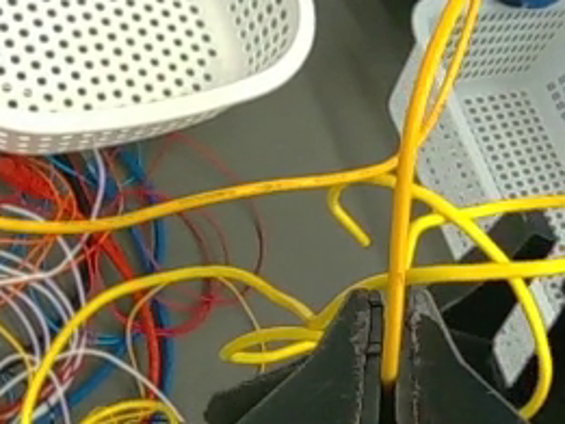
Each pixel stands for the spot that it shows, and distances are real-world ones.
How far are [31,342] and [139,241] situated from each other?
91mm

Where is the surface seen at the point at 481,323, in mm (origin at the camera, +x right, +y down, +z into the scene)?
(60, 34, 250)

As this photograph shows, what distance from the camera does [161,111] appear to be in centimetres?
47.7

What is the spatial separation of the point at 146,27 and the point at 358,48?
0.666 ft

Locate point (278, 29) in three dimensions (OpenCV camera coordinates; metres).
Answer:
(-0.002, -0.120, 0.561)

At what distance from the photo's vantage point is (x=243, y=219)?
0.600 meters

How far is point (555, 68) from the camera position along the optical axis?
0.780m

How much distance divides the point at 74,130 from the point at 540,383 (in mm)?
300

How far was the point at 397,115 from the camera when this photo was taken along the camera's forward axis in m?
0.691

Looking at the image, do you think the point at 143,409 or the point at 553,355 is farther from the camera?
the point at 143,409

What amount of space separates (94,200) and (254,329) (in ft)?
0.436

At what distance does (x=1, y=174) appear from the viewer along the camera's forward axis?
513 mm

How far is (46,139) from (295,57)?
0.152 metres

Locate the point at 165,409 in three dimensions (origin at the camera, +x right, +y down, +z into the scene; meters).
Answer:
(-0.067, 0.117, 0.511)

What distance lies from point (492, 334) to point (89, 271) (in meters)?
0.324

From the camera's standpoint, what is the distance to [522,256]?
249mm

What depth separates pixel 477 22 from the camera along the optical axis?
26.58 inches

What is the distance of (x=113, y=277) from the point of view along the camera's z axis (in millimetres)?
532

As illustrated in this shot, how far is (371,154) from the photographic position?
2.225 ft
